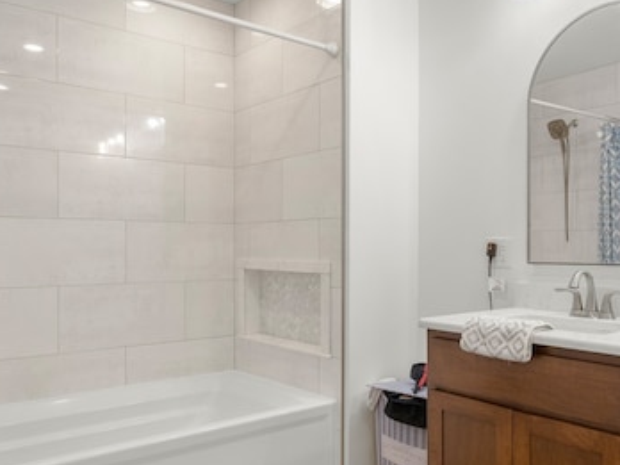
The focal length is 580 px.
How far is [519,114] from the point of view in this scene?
2434 mm

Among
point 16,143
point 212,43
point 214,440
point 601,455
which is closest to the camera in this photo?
point 601,455

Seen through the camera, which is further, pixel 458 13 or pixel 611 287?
pixel 458 13

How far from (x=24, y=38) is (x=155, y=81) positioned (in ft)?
2.07

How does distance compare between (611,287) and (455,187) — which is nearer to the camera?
(611,287)

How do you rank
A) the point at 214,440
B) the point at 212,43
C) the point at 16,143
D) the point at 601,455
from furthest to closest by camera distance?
the point at 212,43, the point at 16,143, the point at 214,440, the point at 601,455

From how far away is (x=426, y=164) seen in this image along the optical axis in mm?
2836

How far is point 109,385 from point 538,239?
2177 mm

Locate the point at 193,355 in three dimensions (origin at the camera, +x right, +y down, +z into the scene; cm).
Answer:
(-65, 69, 320)

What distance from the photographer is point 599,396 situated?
60.2 inches

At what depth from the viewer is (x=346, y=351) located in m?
2.63

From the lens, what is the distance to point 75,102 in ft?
9.51

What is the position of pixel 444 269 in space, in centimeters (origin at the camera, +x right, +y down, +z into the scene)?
(64, 18, 271)

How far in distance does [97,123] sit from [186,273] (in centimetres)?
89

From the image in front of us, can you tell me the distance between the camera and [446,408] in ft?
6.48

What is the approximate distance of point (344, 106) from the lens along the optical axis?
269 cm

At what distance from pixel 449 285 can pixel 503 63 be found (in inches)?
39.8

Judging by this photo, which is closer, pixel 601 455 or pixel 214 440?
pixel 601 455

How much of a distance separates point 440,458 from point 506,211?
1.09m

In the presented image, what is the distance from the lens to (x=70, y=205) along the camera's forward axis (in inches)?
113

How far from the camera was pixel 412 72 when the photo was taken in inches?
114

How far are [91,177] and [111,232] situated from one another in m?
0.29

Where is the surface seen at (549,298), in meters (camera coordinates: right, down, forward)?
(0.97, 0.27, 2.27)
